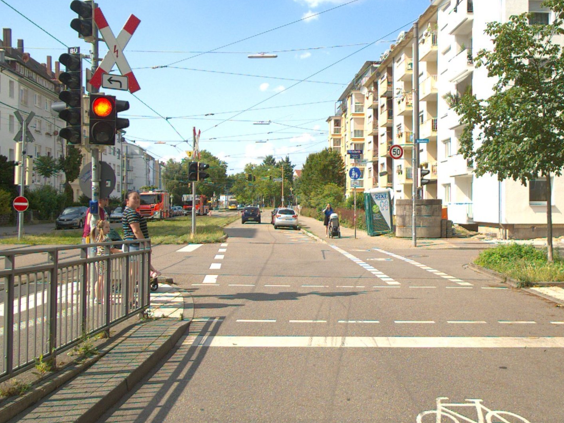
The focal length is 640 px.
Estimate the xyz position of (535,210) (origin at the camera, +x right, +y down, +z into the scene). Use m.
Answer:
(12.40, -0.02, 30.69)

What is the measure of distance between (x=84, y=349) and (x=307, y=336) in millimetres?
2590

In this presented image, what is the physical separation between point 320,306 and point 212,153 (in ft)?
59.8

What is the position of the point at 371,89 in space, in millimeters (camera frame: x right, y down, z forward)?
(9798, -12700, 69353)

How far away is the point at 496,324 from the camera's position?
8.02 meters

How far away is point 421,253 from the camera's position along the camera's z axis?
21.7 m

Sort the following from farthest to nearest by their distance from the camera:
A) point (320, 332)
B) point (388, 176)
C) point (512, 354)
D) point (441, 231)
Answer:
point (388, 176) > point (441, 231) > point (320, 332) > point (512, 354)

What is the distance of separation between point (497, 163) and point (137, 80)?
8778 millimetres

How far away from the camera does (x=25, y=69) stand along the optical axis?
70.7 meters

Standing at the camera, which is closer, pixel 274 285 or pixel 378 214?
pixel 274 285

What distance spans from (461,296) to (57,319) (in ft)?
23.9

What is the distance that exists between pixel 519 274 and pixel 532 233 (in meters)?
20.3

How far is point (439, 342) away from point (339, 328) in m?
1.36

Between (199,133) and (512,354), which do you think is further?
(199,133)

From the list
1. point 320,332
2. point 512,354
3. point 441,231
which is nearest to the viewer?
point 512,354

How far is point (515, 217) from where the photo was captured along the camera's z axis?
30663 millimetres

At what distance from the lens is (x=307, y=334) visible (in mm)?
7580

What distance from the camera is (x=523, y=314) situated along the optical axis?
342 inches

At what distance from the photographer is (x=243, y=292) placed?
11373 mm

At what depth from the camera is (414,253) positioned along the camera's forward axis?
21694mm

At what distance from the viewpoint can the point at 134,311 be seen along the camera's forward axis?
7.73 meters

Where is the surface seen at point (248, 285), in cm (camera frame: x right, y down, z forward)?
(-64, 135, 1230)

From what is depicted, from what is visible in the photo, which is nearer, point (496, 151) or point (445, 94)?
point (496, 151)
